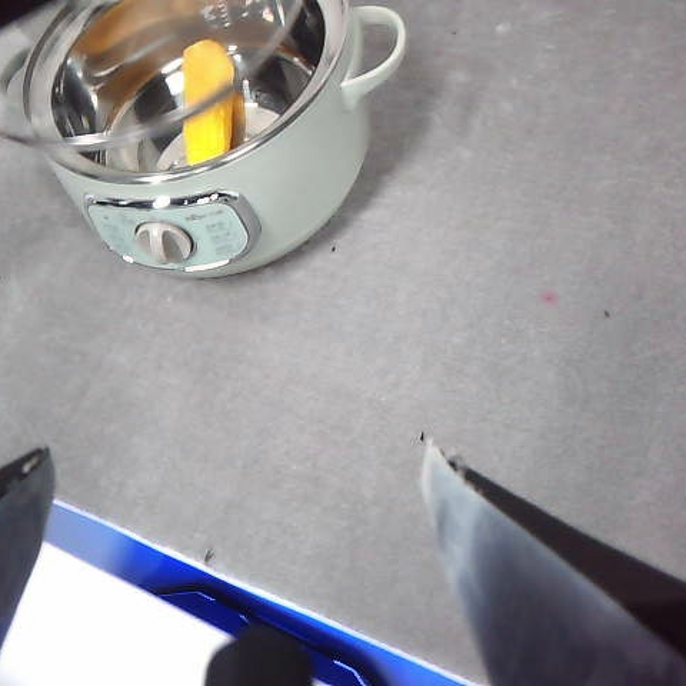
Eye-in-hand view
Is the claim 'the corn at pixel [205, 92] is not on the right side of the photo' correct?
yes
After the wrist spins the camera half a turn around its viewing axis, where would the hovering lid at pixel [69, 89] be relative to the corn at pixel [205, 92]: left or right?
right
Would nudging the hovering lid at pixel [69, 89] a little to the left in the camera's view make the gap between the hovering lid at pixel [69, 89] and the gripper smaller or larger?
larger
